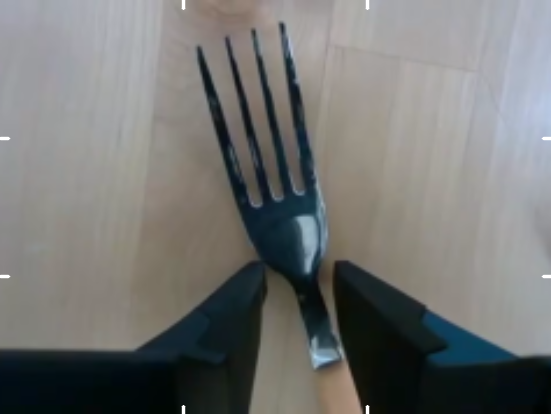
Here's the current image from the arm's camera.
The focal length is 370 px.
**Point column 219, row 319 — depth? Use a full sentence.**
Point column 219, row 319 lies at roughly 7 centimetres from the camera.

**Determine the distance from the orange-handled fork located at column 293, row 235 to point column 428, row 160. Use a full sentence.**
The distance separating the orange-handled fork located at column 293, row 235 and point column 428, row 160 is roughly 5 centimetres.

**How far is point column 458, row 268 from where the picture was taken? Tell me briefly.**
The depth of point column 458, row 268 is 12 centimetres.

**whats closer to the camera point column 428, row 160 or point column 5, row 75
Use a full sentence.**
When point column 428, row 160 and point column 5, row 75 are compared by distance to the camera, the closer is point column 5, row 75.

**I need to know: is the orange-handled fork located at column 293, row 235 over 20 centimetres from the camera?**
No.

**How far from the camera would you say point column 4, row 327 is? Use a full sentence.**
The distance from the camera to point column 4, row 327 is 10 centimetres.

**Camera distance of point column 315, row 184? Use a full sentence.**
Looking through the camera, point column 315, row 184 is about 10 centimetres away.

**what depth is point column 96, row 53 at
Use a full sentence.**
Looking through the camera, point column 96, row 53 is about 9 centimetres away.

